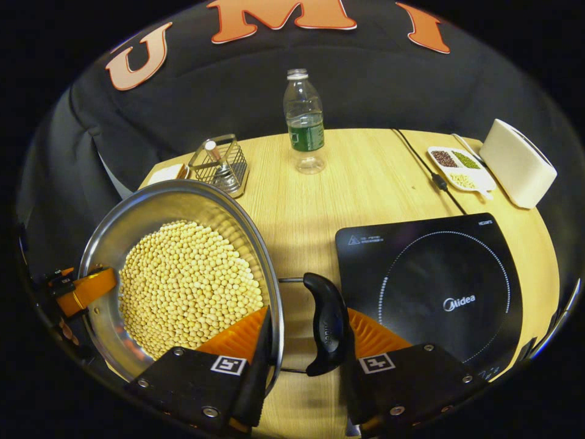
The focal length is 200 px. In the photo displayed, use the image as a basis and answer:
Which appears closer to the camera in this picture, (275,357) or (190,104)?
(275,357)

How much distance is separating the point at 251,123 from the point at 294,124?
275mm

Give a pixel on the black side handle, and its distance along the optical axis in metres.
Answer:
[325,323], 0.105 metres

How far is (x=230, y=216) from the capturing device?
0.156 m

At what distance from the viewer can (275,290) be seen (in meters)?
0.110

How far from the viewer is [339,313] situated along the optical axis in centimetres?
10.9

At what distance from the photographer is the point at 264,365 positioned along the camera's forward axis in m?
0.070

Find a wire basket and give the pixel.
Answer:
(220, 165)

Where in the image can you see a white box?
(518, 161)

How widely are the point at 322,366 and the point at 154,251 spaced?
0.222 metres

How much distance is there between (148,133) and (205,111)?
0.595 ft

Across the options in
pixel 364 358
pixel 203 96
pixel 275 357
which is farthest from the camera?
pixel 203 96

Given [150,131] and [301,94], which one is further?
[150,131]

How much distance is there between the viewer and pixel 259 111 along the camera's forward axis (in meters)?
0.475

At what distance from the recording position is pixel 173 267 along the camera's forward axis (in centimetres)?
18.2

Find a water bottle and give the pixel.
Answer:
(304, 118)

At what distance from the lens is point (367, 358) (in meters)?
0.060

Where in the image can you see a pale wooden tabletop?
(371, 183)

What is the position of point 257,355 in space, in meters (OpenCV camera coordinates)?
(-0.018, 0.075, 0.072)

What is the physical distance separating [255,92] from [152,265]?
51.5 cm

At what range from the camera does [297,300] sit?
0.230 metres

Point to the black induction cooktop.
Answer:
[432,286]

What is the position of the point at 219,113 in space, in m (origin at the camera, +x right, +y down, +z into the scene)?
(-0.204, -0.334, 0.438)
